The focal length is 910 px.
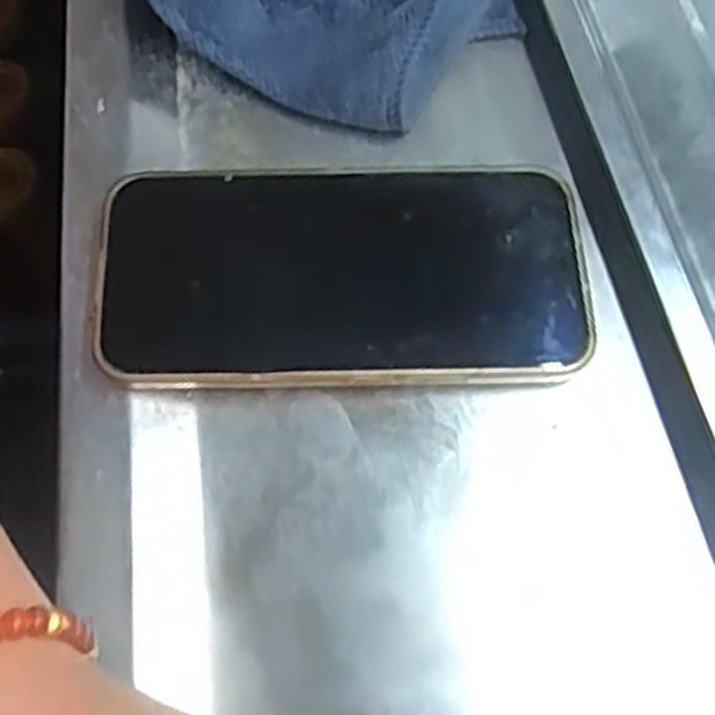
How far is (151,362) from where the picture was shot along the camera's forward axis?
0.280m

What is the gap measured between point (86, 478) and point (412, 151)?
6.30 inches

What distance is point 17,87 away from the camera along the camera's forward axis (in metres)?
0.873

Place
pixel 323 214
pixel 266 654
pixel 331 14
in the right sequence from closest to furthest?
pixel 266 654
pixel 323 214
pixel 331 14

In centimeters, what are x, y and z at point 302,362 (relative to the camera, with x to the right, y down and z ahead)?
(-1.8, 0.1, 28.2)

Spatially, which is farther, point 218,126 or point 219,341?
point 218,126

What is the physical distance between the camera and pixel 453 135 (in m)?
0.333

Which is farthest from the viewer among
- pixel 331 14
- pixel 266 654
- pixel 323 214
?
pixel 331 14

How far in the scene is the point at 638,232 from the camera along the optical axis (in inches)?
11.78

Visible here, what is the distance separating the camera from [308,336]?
28.6 centimetres

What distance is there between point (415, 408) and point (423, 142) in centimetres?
10.0

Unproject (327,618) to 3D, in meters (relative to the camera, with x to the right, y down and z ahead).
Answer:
(-0.010, 0.076, 0.274)

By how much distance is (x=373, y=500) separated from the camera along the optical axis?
285mm

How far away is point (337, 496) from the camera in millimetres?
285

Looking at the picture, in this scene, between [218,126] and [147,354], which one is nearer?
[147,354]

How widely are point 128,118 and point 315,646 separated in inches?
7.49

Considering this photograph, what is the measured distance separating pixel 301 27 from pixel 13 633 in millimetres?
242

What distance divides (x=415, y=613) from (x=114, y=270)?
5.57 inches

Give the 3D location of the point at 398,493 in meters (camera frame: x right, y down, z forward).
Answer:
(0.012, 0.041, 0.286)

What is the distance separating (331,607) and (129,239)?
0.135 m

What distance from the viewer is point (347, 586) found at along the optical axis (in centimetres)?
27.7

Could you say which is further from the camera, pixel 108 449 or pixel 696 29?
pixel 696 29

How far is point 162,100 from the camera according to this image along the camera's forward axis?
33.3cm
